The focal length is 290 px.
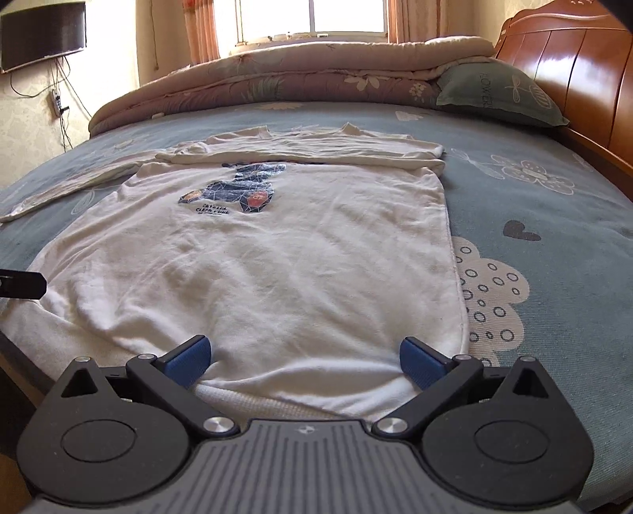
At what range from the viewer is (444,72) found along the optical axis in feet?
2.408

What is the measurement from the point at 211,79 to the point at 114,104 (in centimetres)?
63.6

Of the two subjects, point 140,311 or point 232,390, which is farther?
point 140,311

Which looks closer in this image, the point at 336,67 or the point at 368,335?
the point at 368,335

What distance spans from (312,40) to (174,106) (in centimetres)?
172.3

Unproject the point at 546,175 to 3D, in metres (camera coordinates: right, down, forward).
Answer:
(0.407, -0.163, 0.354)

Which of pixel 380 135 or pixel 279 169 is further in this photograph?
pixel 380 135

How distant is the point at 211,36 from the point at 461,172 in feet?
8.837

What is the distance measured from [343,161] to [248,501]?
359 millimetres

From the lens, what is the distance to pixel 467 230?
227mm

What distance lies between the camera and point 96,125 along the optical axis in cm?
113.5

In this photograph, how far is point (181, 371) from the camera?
104 millimetres

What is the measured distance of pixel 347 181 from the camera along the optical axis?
30.4 centimetres

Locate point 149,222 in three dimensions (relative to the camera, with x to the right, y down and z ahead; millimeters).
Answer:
(-154, -49, 259)

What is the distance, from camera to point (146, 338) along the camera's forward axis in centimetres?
15.4

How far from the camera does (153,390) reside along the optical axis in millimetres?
67

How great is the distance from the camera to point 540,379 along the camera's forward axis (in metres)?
0.063

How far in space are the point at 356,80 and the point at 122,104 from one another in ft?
3.677

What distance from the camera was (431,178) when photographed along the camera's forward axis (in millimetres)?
287

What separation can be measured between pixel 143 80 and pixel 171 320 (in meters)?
2.789

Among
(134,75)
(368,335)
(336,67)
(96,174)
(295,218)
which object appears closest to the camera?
(368,335)

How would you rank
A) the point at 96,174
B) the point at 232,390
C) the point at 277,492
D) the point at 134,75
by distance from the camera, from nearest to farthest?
the point at 277,492
the point at 232,390
the point at 96,174
the point at 134,75

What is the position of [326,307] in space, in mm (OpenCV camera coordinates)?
(11, 20, 169)
